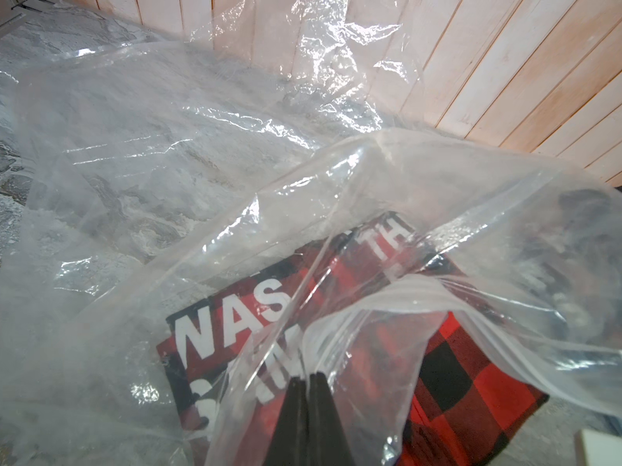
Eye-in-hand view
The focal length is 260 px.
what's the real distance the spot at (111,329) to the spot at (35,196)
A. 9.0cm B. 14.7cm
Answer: B
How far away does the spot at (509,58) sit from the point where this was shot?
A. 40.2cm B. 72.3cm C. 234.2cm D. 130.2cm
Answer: A
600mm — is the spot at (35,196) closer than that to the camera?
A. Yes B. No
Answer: A
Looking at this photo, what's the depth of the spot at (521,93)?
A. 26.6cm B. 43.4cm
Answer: B
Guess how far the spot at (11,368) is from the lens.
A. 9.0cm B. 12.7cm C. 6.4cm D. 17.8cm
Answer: D
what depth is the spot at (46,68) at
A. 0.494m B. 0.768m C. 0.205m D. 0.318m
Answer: D
